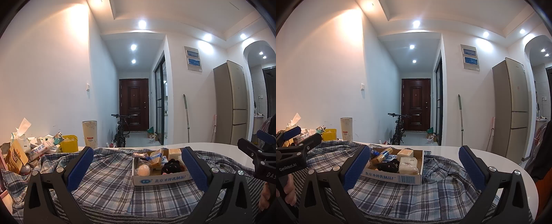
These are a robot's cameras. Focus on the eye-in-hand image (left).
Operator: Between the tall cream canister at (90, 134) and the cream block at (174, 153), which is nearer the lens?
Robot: cream block
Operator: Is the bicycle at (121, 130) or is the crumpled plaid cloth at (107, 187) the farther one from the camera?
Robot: bicycle
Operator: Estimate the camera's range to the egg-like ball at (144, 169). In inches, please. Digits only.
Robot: 11.4
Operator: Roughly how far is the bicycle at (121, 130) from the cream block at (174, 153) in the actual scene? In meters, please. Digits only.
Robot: 2.201
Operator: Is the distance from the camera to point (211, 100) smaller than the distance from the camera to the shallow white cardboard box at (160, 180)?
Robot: No.
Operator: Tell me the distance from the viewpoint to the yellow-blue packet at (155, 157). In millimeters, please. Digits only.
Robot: 349
